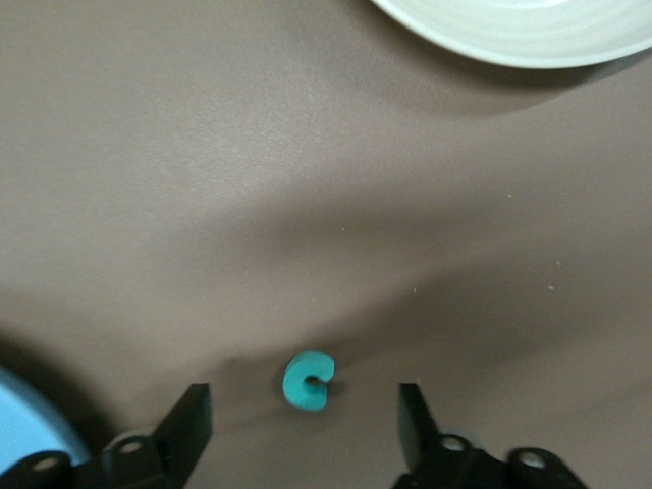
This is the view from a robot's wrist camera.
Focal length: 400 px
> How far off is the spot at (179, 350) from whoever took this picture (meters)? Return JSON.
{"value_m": 0.179}
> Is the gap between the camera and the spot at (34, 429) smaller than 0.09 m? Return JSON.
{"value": false}
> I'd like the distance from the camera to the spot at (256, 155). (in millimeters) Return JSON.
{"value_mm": 167}
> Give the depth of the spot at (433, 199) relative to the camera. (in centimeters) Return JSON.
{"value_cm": 17.3}
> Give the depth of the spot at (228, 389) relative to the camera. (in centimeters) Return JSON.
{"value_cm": 18.3}
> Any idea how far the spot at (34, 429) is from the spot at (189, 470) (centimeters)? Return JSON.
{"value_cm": 8.6}
